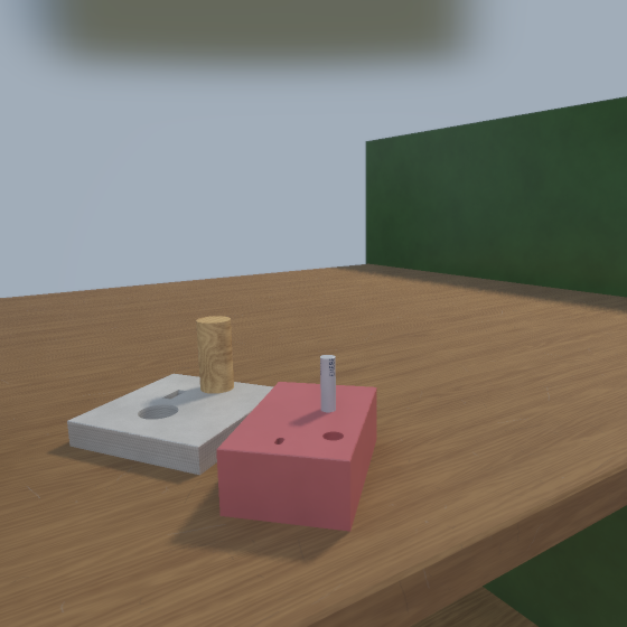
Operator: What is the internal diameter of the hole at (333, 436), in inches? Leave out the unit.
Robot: 0.4
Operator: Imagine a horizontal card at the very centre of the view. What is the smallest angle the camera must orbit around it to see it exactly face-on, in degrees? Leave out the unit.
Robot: 79
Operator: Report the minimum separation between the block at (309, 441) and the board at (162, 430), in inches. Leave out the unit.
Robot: 0.6
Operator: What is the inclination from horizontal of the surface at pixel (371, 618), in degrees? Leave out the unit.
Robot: 90
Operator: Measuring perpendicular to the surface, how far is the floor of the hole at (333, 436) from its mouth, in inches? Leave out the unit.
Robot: 0.2
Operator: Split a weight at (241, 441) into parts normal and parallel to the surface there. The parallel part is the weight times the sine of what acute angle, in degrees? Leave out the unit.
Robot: 0
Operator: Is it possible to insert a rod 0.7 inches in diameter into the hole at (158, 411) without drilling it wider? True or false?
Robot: true
